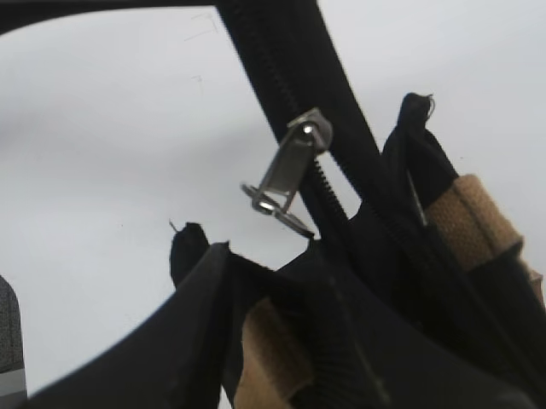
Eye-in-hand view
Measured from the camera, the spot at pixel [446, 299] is 5 in away.
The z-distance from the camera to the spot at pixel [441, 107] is 14 in.
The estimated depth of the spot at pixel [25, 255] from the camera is 13 in.
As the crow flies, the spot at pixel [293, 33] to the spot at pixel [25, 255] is 13 in.
